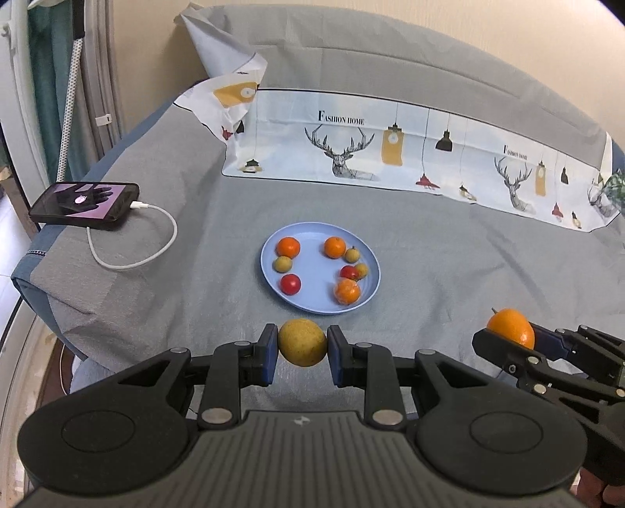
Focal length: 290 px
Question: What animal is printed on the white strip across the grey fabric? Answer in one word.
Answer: Deer

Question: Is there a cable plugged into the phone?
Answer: Yes, a white cable is plugged into the phone.

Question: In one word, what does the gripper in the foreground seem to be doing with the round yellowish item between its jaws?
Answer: Holding

Question: Is the yellow fruit at (301, 341) nearer to the point the photo was taken from than the grey bedsheet at (449, 249)?
Answer: yes

